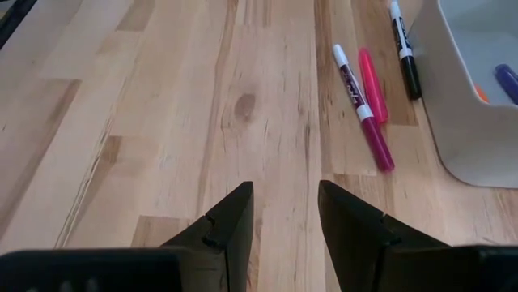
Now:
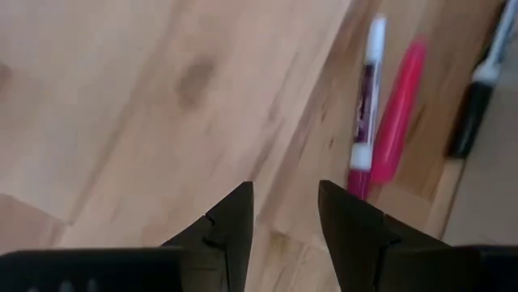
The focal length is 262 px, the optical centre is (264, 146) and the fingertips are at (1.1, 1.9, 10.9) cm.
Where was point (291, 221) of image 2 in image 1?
[344, 163]
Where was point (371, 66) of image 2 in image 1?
[345, 65]
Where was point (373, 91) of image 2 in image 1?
[353, 77]
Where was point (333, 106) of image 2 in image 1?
[334, 94]
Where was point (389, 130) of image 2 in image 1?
[373, 96]
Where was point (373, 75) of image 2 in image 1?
[348, 70]
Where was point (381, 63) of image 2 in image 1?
[349, 64]
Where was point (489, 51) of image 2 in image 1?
[400, 42]
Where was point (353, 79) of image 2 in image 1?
[337, 77]
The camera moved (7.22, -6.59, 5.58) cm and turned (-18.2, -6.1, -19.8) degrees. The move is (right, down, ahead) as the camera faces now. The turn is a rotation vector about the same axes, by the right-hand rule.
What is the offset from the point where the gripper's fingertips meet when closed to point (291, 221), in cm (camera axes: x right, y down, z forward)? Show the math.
In image 1: (344, 163)
Lens distortion: small
Without the rotation = (344, 163) rotated by (18.2, 6.1, 19.8) degrees = (380, 112)
Shift in y = 112 - 221 = -109 px
Pixels from centre = 112 - 146 = -34 px
Depth = (focal length × move down - pixels from centre × move ahead) / shift = (262 × (-6.59) - (-34) × 5.58) / (-109) = (-1726.58 - (-189.72)) / (-109) = -1536.86 / (-109) = 14.1 cm
Right of the camera = (x - centre x) × depth / focal length = (291 - 264) × 14.1 / 262 = 1.5 cm
Down from the camera = (y - centre y) × depth / focal length = (221 - 146) × 14.1 / 262 = 4.0 cm
Offset = (right, down, depth) - fingertips = (1.5, 4.0, 14.1) - (1.1, 1.9, 10.9) = (0.4, 2.1, 3.2) cm
Between the fingers? no
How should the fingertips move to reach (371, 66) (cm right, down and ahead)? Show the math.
In image 1: (345, 65)
Lens distortion: small
Without the rotation = (345, 65) rotated by (18.2, 6.1, 19.8) degrees = (435, 2)
Shift in x = 435 - 371 = 64 px
Pixels from centre = 435 - 264 = 171 px
Depth = (focal length × move right - pixels from centre × move ahead) / shift = (262 × 7.22 - 171 × 5.58) / 64 = (1891.64 - 954.18) / 64 = 937.46 / 64 = 14.6 cm
Right of the camera = (x - centre x) × depth / focal length = (371 - 264) × 14.6 / 262 = 6.0 cm
Down from the camera = (y - centre y) × depth / focal length = (66 - 146) × 14.6 / 262 = -4.5 cm
Offset = (right, down, depth) - fingertips = (6.0, -4.5, 14.6) - (1.1, 1.9, 10.9) = (4.9, -6.4, 3.7) cm
Between the fingers? no
